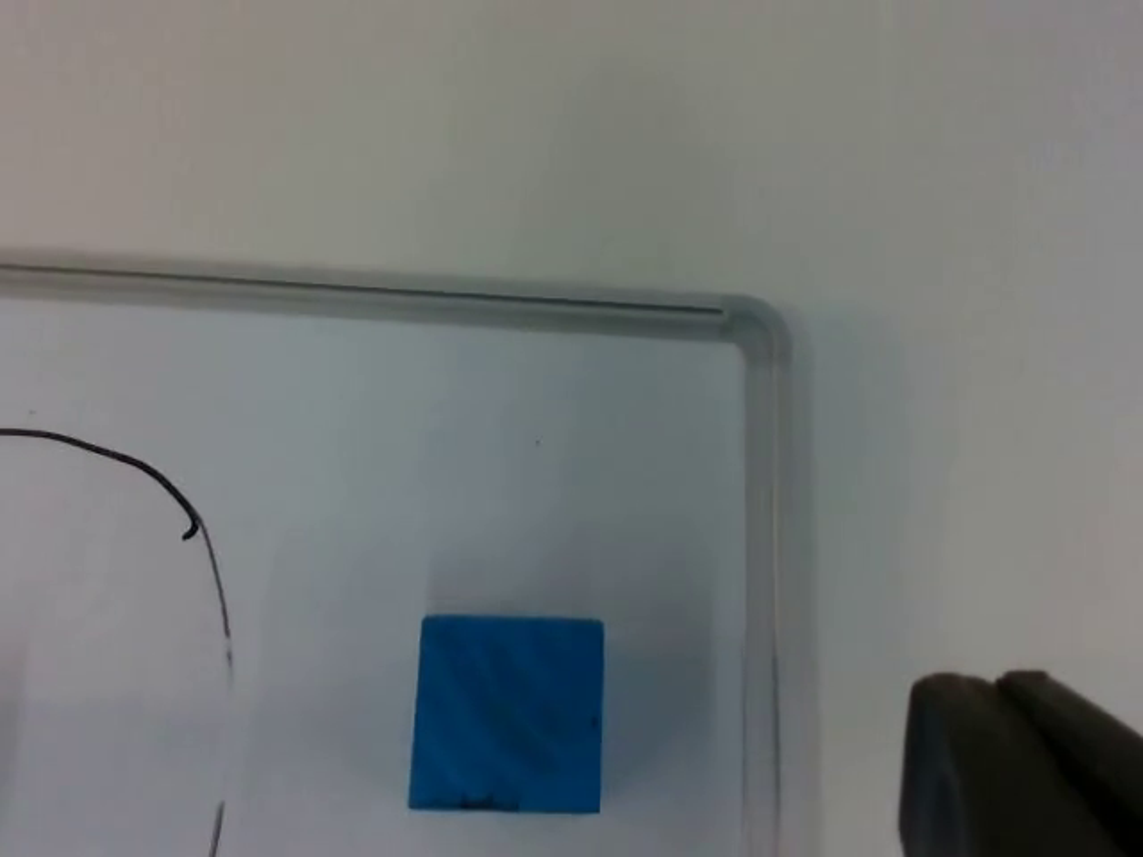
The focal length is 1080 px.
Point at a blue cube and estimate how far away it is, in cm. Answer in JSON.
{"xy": [509, 688], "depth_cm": 27.9}
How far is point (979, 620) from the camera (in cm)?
34.6
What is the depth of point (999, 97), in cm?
40.7
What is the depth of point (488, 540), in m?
0.343
